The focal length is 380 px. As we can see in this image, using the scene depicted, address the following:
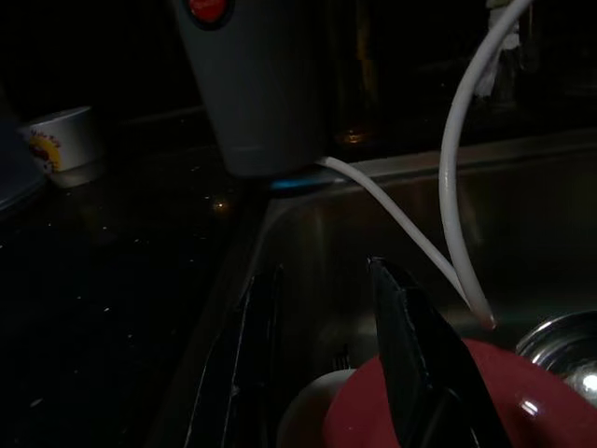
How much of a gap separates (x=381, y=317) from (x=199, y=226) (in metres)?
0.216

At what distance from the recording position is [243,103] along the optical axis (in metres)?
0.329

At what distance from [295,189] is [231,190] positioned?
6.5 cm

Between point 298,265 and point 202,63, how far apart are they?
199 millimetres

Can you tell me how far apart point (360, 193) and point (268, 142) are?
0.102 meters

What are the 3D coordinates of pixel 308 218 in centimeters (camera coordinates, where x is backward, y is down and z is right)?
(-36.3, 0.3, 0.9)

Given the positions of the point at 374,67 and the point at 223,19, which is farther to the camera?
the point at 374,67

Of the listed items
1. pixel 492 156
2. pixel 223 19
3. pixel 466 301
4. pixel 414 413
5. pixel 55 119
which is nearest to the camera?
pixel 414 413

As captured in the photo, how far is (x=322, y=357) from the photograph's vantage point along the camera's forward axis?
37.6cm

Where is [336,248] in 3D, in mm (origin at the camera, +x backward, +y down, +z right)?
(-372, 33, 36)

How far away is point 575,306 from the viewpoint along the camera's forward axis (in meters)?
0.395

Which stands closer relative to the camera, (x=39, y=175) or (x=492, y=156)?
(x=492, y=156)

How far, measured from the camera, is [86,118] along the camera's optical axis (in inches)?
17.50

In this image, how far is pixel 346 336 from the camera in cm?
39.4

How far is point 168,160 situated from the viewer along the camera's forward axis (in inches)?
18.57

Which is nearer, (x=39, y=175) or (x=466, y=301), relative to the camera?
(x=466, y=301)

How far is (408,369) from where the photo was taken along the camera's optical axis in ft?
0.241

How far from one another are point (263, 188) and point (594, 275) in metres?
0.347

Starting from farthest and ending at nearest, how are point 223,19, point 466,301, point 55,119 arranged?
point 55,119, point 223,19, point 466,301

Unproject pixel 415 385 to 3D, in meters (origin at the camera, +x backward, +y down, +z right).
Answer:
(-0.069, 0.032, 0.021)

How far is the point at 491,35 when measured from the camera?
242 millimetres

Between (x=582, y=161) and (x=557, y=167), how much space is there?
2.1 centimetres

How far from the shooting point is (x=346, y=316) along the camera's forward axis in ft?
1.301
